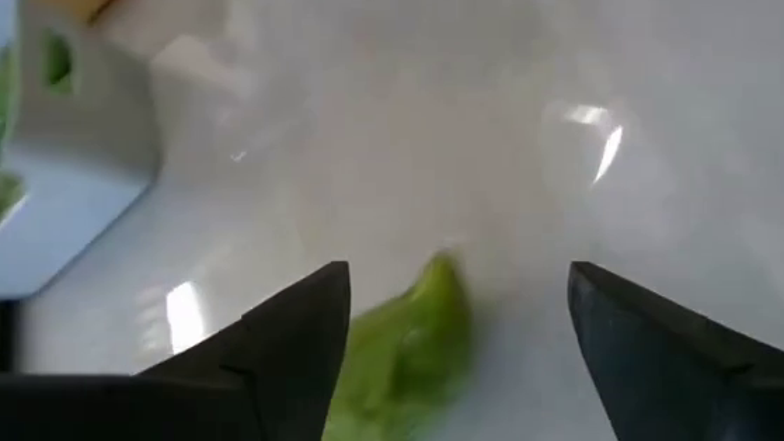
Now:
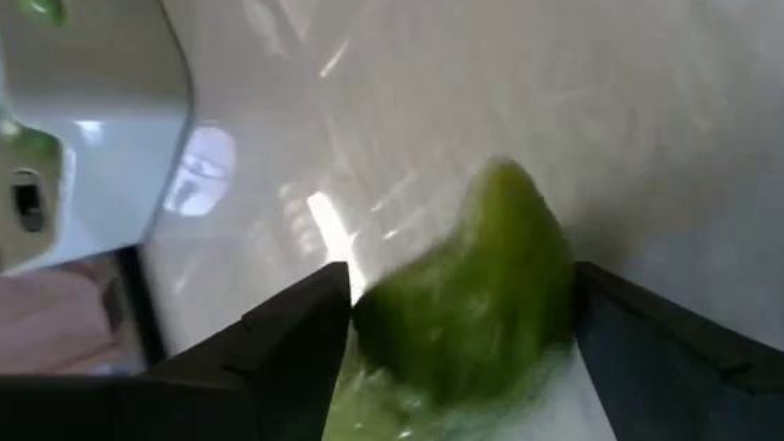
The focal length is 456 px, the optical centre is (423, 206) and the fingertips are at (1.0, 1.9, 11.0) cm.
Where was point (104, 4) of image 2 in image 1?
[106, 89]
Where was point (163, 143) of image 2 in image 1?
[114, 206]
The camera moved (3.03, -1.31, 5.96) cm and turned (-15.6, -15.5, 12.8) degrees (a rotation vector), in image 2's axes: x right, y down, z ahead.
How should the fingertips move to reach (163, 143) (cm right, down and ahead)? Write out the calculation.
In image 1: (114, 206)
Lens distortion: small
Corrected for the turn = (114, 206) rotated by (15.6, 15.5, -12.8) degrees = (259, 137)
Parallax in x = 259 - 163 = 96 px
Pixels from centre = 259 - 423 = -164 px
Depth = (focal length × move right - pixels from centre × move ahead) / parallax = (456 × 3.03 - (-164) × 5.96) / 96 = (1381.68 - (-977.44)) / 96 = 2359.12 / 96 = 24.6 cm
Right of the camera ≈ -14.2 cm
Down from the camera ≈ -3.4 cm
From the fingertips = (right, down, depth) - fingertips = (-14.2, -3.4, 24.6) - (1.0, 1.9, 11.0) = (-15.2, -5.3, 13.6) cm
Would the fingertips close on that exact spot? no
